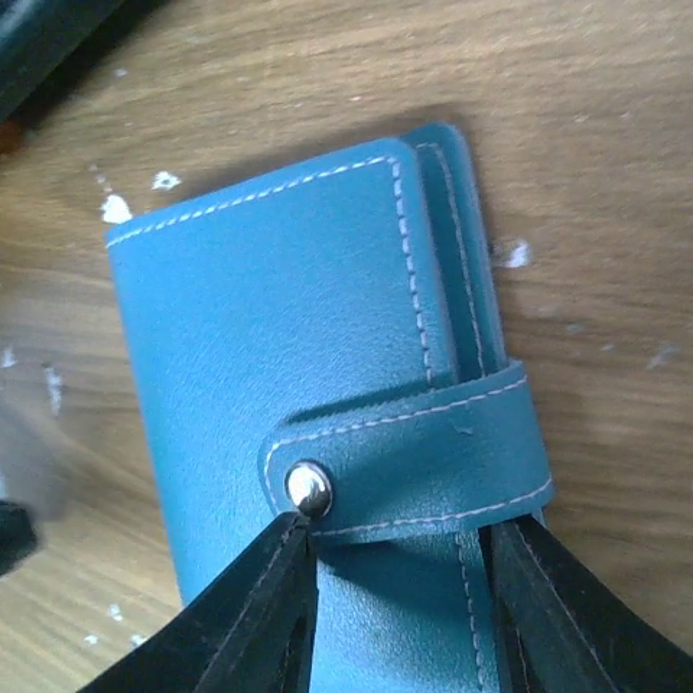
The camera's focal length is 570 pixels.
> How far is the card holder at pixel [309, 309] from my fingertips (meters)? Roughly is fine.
0.04 m from the fingertips.
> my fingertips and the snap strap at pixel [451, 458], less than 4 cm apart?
Yes
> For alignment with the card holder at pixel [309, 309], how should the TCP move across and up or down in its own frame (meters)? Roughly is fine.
It's 0.02 m left and 0.04 m up.
